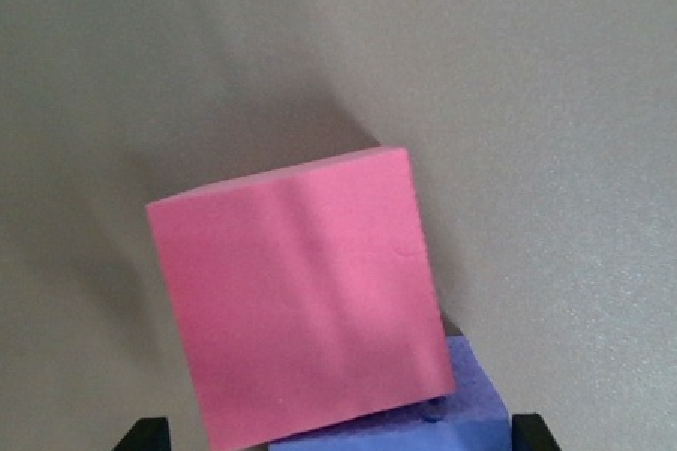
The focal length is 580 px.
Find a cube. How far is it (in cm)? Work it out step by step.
Position in the image: (295, 268)
Edge pixels: (178, 328), (427, 262)
Size in the image = sqrt((427 - 178)^2 + (328 - 262)^2) = 258 px
Physical size: about 5.9 cm
Depth = focal length * physical size / size in the image = 580 * 5.9 / 258 = 13.3 cm
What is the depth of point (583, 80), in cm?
18.5
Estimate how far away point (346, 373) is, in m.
0.136
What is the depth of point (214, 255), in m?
0.131
